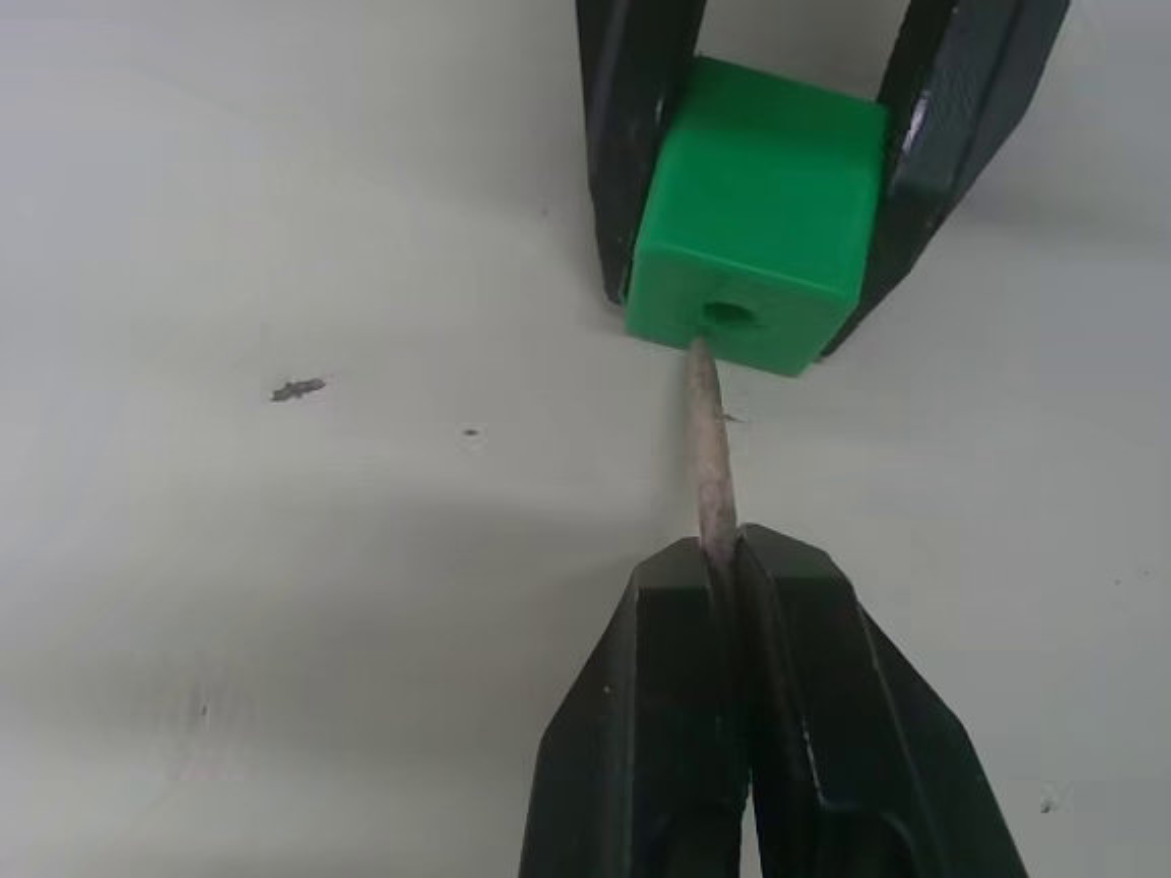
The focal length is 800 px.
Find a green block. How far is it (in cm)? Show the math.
Location: (761, 204)
Opposite edges: (723, 359), (796, 83)
Size in pixels = √((796 - 723)² + (359 - 83)²) = 285 px
Real size ≈ 3.8 cm
Distance from the camera = focal length × real size / size in pixels = 800 × 3.8 / 285 = 10.7 cm
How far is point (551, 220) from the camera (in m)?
0.127
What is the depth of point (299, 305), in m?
0.121
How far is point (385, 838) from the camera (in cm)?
10.2
